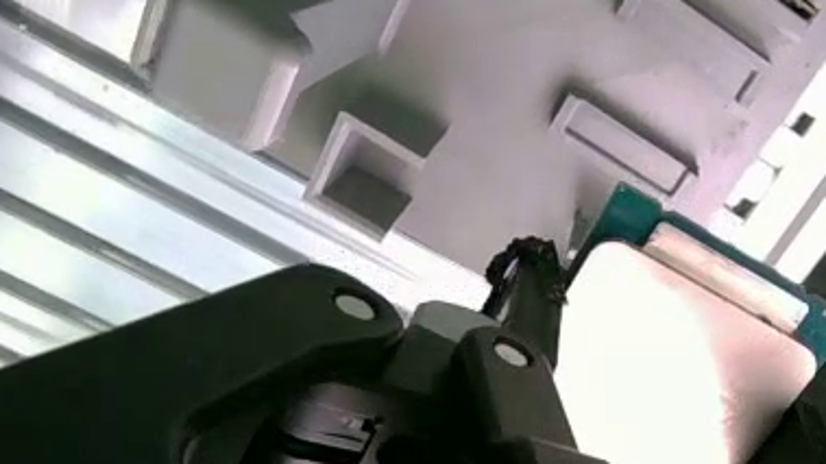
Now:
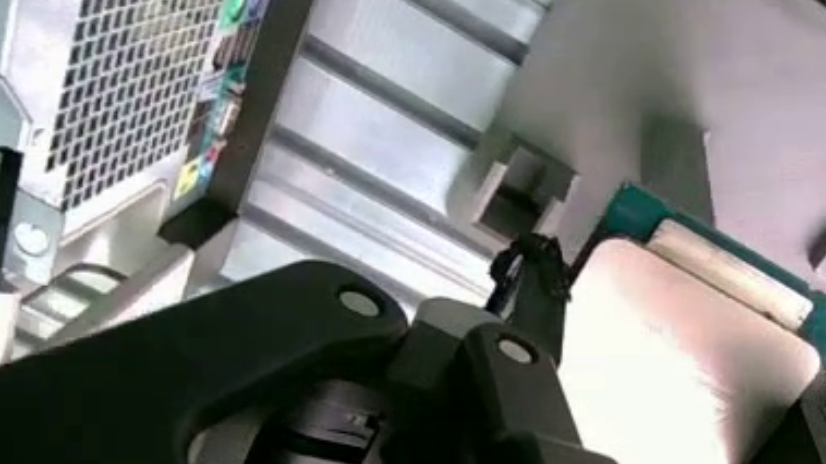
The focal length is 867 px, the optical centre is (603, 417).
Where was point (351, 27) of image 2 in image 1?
out of view
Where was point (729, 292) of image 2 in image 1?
moved
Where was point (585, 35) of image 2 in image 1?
out of view
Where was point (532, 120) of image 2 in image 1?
out of view
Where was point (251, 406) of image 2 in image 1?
on the gripper
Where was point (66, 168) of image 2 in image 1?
out of view
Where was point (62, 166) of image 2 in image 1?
out of view
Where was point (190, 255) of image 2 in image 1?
out of view
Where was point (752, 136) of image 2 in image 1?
out of view
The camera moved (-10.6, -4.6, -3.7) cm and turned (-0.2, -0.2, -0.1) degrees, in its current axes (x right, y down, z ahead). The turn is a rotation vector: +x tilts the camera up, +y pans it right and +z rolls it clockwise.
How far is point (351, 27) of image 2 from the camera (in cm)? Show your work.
In image 1: out of view, so can't triangulate
Depth: about 33.7 cm
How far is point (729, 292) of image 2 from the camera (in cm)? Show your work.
In image 1: it moved, so can't triangulate
Depth: about 14.0 cm
